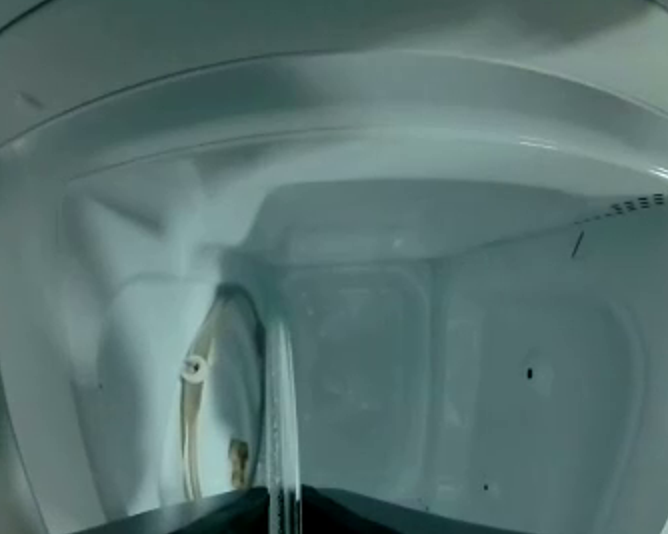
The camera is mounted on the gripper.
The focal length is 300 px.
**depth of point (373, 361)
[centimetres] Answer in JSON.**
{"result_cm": 30.2}

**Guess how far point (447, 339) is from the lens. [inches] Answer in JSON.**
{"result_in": 11.2}

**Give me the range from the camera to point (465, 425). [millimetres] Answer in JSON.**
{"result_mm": 249}

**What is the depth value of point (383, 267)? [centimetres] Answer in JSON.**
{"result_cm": 30.5}

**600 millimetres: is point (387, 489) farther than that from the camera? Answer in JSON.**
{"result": false}

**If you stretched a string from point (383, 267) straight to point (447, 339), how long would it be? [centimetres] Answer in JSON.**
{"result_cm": 9.3}

